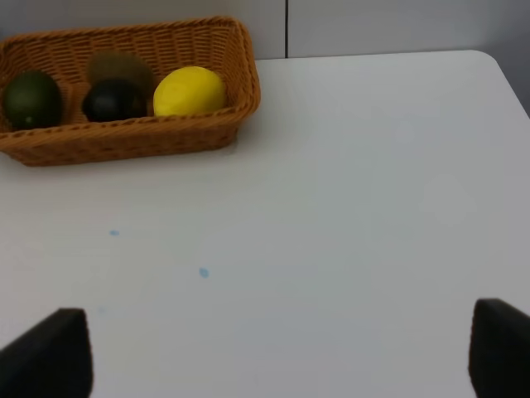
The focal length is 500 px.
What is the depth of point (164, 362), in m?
0.396
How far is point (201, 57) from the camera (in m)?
0.632
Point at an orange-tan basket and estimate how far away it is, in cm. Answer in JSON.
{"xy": [216, 43], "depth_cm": 62.4}
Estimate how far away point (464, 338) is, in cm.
39.8
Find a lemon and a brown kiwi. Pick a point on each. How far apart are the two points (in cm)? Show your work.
Lemon: at (192, 90), depth ≈ 51.7 cm
Brown kiwi: at (111, 64), depth ≈ 58.1 cm
Offset in the image plane ≈ 11.2 cm
Depth offset = 58.1 − 51.7 = 6.4 cm
Distance = √(offset in the image plane² + depth offset²) = √(11.2² + 6.4²) = 12.9 cm
